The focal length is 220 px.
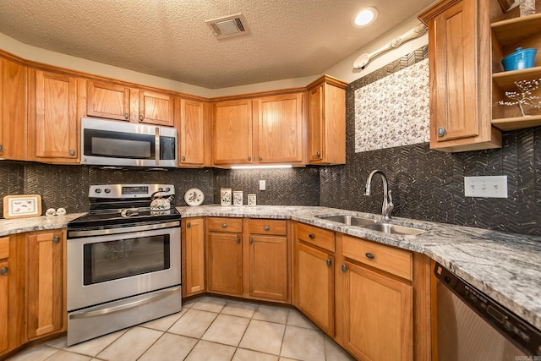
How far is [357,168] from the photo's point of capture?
6.96 feet

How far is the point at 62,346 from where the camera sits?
1.61 metres

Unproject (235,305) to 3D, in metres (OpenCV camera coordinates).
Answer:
(-0.35, 1.25, 2.16)

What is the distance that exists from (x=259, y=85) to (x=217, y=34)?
100cm

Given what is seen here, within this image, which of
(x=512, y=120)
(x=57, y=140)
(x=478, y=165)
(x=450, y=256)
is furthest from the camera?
(x=57, y=140)

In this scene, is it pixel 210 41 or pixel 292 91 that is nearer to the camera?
pixel 210 41

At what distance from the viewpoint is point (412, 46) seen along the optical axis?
166cm

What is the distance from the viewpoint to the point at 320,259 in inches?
66.9

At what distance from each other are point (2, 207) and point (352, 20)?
332 cm

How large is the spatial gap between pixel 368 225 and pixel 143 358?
6.13 ft

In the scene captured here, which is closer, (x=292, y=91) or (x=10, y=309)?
(x=10, y=309)

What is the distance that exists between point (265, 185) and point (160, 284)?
1.51 m

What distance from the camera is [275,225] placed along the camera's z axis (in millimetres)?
2082

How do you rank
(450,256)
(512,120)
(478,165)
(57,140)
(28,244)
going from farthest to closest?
(57,140), (28,244), (478,165), (512,120), (450,256)

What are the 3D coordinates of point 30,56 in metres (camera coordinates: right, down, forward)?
(-2.22, -1.15, 2.01)

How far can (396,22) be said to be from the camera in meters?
1.75

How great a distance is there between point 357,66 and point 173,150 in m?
2.05

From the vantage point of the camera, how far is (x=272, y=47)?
2.08 m

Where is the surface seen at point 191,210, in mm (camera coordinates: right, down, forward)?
(-838, 323, 2291)

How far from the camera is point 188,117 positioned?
2502mm

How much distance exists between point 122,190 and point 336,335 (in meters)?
2.39

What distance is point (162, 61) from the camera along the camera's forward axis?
2.28 metres

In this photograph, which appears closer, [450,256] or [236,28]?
[450,256]
